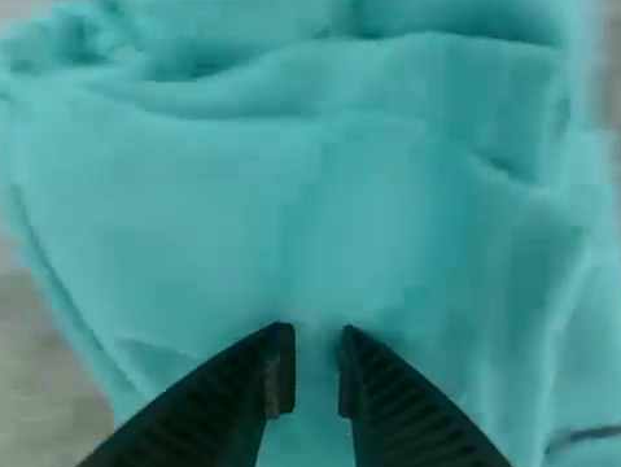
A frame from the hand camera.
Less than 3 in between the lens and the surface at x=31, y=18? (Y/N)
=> N
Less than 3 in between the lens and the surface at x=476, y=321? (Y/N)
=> N
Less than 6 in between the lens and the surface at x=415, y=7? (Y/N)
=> Y
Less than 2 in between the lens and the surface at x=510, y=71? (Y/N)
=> N
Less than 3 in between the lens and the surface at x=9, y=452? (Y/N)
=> N
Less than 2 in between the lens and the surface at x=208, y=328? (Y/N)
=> N
